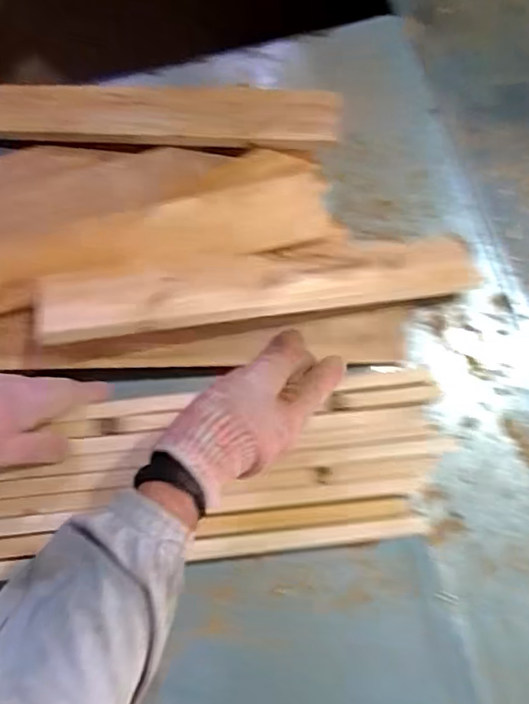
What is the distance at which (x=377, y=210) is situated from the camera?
0.705 meters

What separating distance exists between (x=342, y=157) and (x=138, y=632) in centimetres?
58.0

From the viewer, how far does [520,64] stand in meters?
0.740

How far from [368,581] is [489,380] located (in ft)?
0.877

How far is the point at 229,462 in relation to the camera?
412mm

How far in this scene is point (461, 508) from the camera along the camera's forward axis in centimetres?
64.2

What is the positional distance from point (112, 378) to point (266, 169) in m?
0.294

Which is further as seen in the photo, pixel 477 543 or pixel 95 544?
pixel 477 543

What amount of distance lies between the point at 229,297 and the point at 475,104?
1.503 feet

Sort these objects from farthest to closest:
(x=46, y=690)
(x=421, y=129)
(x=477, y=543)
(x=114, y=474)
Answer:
1. (x=421, y=129)
2. (x=477, y=543)
3. (x=114, y=474)
4. (x=46, y=690)

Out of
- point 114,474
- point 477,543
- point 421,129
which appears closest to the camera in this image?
point 114,474

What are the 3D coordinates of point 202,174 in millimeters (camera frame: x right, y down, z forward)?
(-75, -215, 658)

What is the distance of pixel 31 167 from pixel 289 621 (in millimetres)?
618

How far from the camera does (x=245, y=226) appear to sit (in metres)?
0.618

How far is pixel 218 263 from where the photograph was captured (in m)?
0.603

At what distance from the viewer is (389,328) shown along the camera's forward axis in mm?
648

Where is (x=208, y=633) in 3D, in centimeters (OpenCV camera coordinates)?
(-5.8, 29.1, 62.2)

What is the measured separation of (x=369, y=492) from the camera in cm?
56.9

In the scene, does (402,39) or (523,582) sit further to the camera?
(402,39)

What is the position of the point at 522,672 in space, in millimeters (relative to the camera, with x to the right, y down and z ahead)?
(272, 332, 616)

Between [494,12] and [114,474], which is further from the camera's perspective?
[494,12]

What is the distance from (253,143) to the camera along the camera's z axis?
63.8 centimetres

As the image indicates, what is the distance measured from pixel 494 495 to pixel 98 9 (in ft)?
5.252
